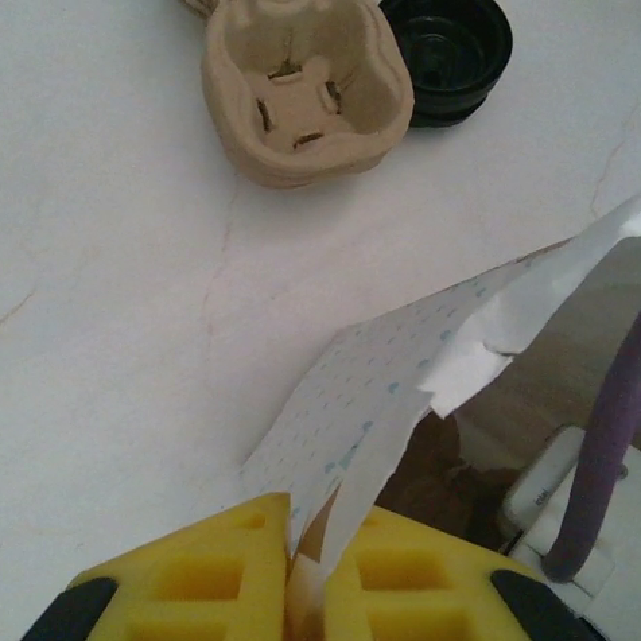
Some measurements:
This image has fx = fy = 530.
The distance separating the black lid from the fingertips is 355 mm.
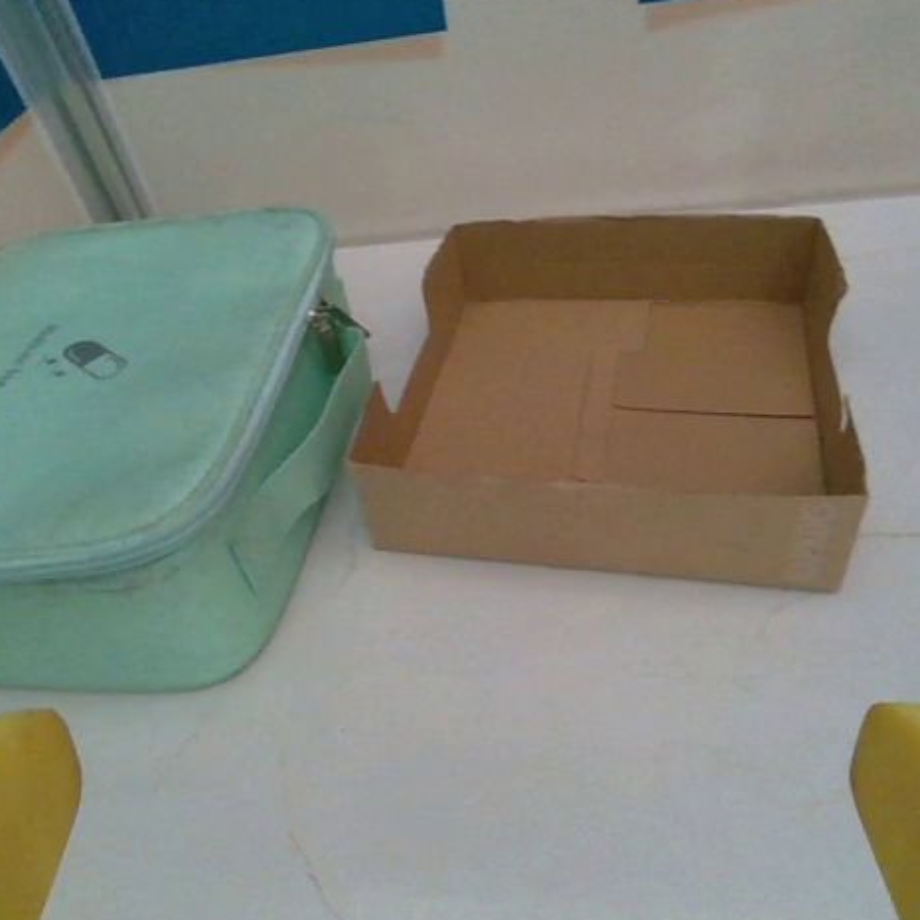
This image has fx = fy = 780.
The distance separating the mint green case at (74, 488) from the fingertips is 257 mm.
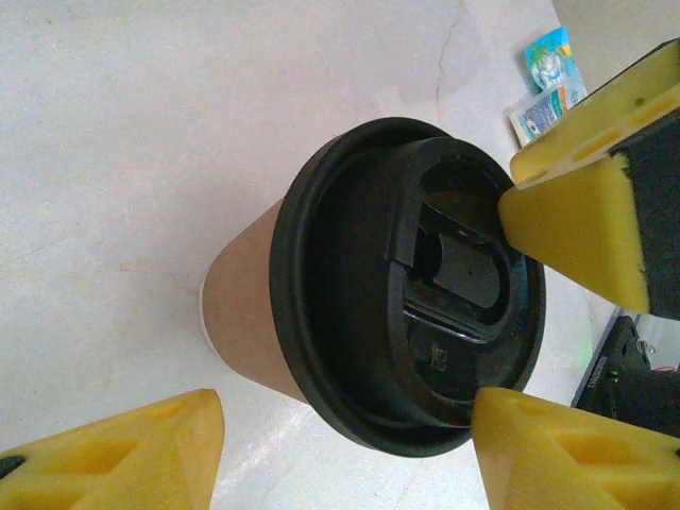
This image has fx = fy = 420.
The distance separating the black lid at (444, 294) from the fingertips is 34 mm.
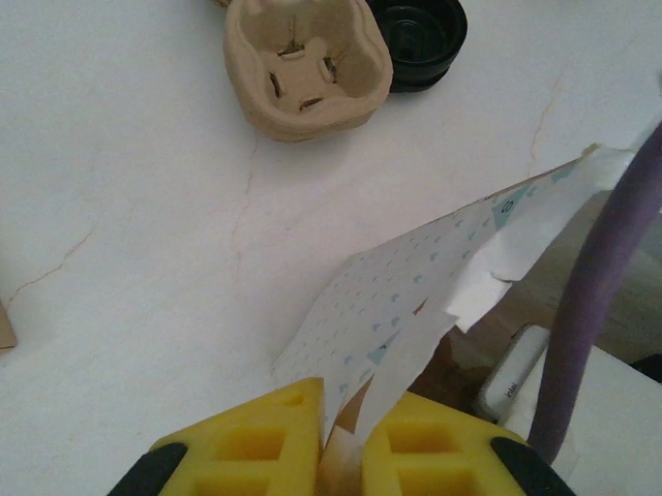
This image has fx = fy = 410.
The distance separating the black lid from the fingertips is 344 mm.
